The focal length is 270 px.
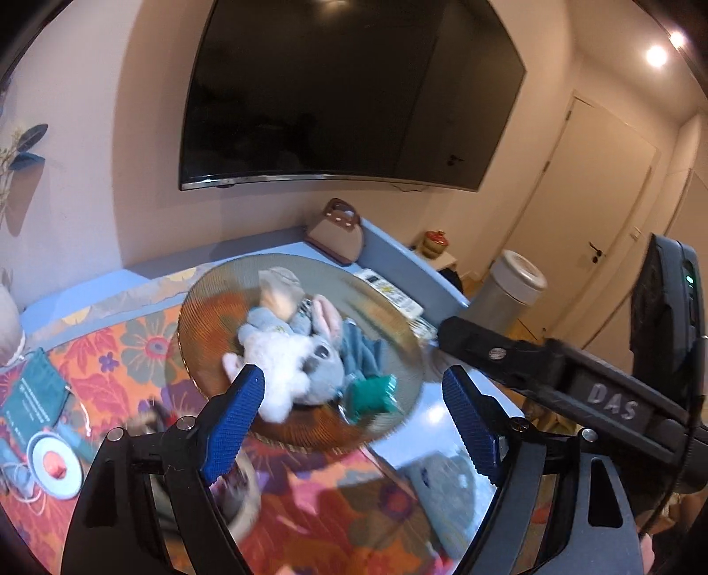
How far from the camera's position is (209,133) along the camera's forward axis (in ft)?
0.775

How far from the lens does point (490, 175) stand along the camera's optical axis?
3.686 feet

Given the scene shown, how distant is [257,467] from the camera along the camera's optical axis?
213 millimetres

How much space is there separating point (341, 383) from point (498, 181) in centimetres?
146.7

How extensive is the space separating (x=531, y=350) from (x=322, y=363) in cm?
21.7

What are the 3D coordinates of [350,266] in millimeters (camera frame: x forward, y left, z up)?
(532, 1, 57)

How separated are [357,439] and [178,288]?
1.042 ft

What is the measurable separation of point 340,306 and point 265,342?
167mm

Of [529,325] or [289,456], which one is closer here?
[289,456]

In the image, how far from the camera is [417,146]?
500 mm

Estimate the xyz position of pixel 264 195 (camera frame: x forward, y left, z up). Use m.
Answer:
(0.465, 0.161, 0.186)

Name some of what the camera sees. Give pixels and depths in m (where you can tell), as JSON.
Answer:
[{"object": "tall grey flask", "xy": [509, 288], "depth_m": 0.275}, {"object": "white plush toy", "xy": [283, 367], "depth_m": 0.230}, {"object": "blue cloth", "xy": [361, 350], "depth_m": 0.320}, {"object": "grey-blue plush rabbit", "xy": [321, 350], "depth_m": 0.281}, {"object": "clear bag", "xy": [370, 394]}, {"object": "small handbag-shaped holder", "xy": [339, 232], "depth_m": 0.504}]

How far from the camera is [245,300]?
1.113 feet

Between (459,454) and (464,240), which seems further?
(464,240)

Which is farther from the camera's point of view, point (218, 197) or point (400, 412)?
point (218, 197)

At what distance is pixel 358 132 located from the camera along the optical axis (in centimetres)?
38.0

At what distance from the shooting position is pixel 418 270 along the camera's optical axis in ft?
1.504

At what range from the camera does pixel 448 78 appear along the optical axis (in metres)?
0.402
